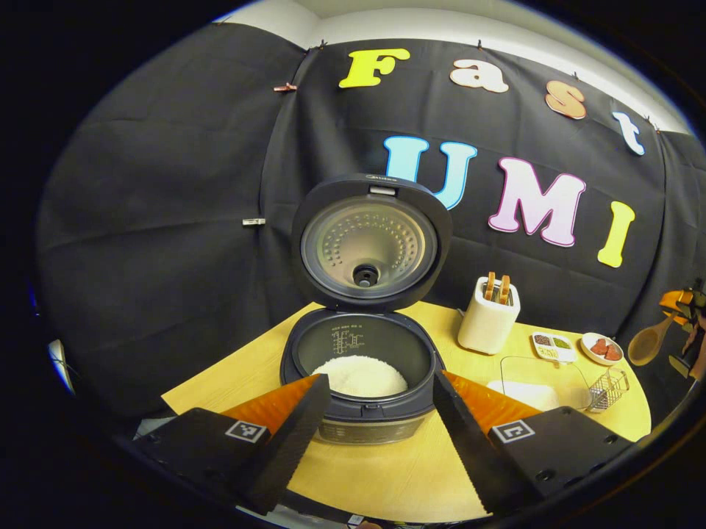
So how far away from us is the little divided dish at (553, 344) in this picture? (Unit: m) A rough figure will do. 0.48
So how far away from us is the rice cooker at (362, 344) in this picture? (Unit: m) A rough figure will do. 0.43
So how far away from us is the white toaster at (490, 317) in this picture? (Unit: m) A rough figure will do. 0.48
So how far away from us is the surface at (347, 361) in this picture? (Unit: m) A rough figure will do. 0.42
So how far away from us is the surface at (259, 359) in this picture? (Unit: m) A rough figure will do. 0.46
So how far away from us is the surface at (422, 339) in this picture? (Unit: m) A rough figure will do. 0.34
